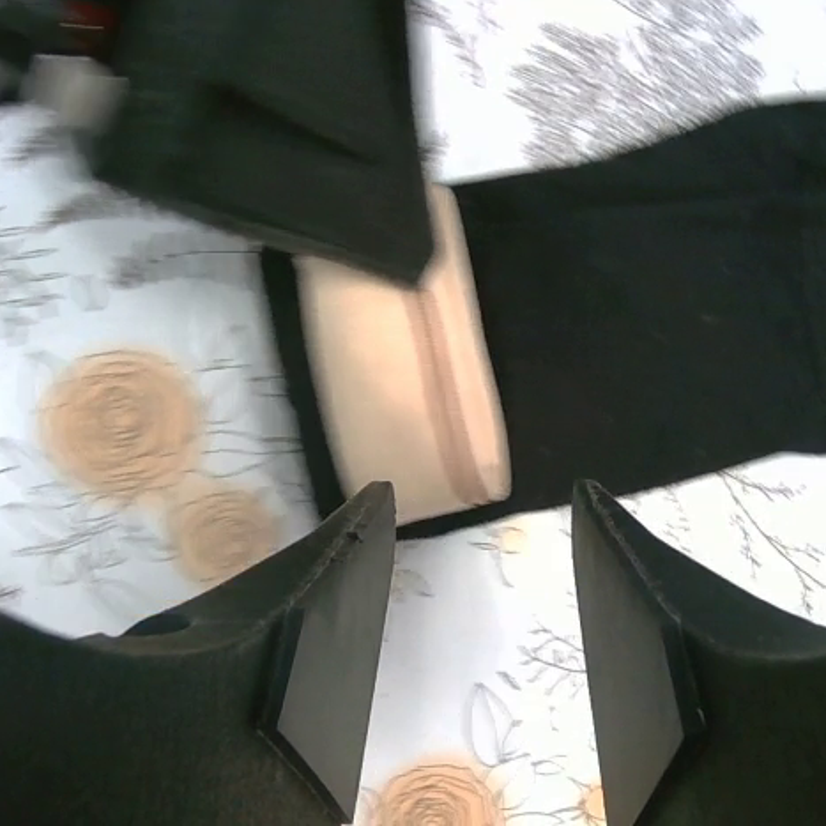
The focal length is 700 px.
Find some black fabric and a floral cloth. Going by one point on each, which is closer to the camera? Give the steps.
Black fabric: pixel (678, 290), depth ≈ 21.5 cm
Floral cloth: pixel (112, 450), depth ≈ 18.6 cm
Depths: 18.6 < 21.5
Answer: floral cloth
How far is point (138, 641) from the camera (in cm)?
6.5
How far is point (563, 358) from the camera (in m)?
0.21
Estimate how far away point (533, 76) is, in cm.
20.7
